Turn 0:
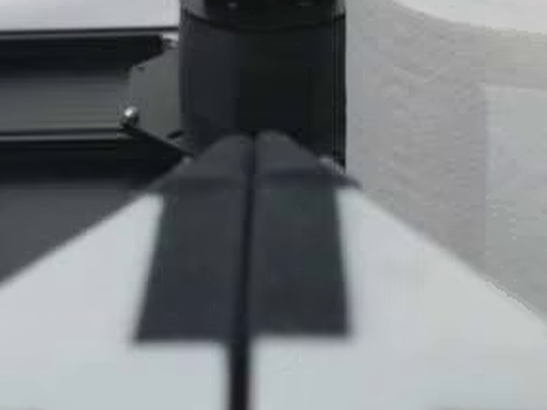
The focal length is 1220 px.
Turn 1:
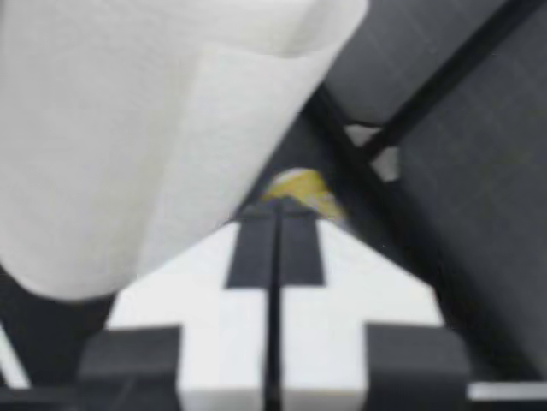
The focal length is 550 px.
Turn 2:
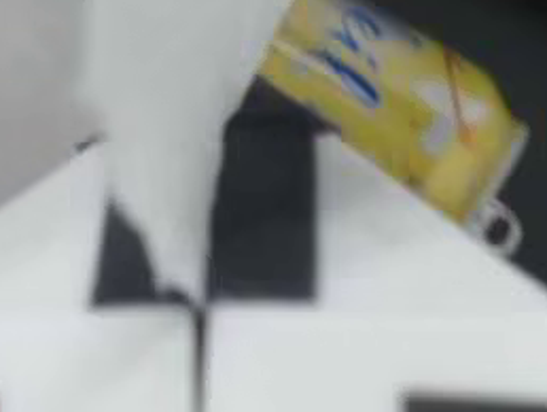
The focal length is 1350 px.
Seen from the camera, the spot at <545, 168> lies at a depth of 49 centimetres.
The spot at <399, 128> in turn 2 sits 36 centimetres from the camera.
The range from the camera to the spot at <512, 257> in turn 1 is 57 centimetres.
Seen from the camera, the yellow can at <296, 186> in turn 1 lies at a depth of 50 centimetres.
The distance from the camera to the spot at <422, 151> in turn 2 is 35 centimetres.
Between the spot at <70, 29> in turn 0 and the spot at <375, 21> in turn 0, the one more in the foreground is the spot at <375, 21> in turn 0.
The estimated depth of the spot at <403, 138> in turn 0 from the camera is 36 centimetres.
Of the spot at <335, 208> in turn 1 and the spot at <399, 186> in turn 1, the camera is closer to the spot at <335, 208> in turn 1.
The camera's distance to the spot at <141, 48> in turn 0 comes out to 111 centimetres.
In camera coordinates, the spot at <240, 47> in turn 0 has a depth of 87 centimetres.
